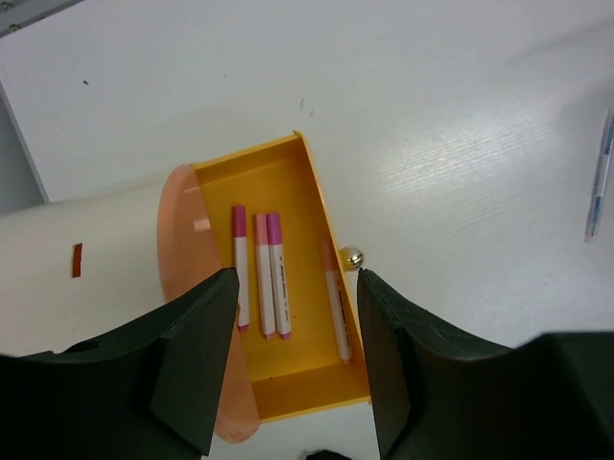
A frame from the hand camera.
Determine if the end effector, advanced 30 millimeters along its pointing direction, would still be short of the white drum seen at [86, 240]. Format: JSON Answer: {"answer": true}
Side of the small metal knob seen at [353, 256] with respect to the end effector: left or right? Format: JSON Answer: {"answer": "right"}
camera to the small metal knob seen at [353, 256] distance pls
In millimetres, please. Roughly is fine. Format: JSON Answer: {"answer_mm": 318}
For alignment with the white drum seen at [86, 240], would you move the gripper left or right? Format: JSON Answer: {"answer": "left"}
